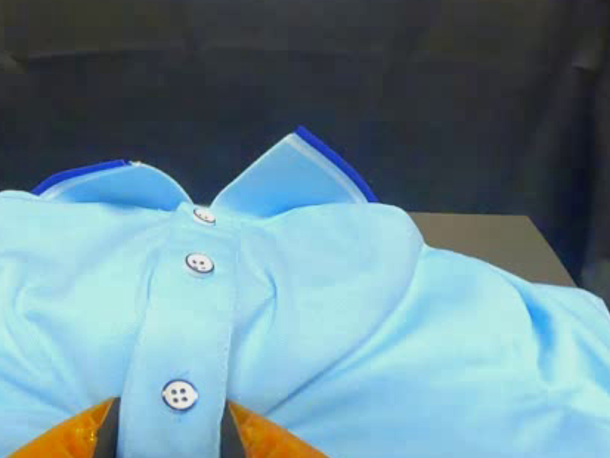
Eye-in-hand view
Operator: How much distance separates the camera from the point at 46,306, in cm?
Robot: 14.2 centimetres.
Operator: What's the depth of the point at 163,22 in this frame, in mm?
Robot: 656 millimetres.
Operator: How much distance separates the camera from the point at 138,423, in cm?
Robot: 11.9 centimetres.
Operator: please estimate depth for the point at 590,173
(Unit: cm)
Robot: 85.1 centimetres.
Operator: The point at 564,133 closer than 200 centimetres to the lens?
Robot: Yes.
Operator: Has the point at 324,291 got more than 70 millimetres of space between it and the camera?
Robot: Yes.
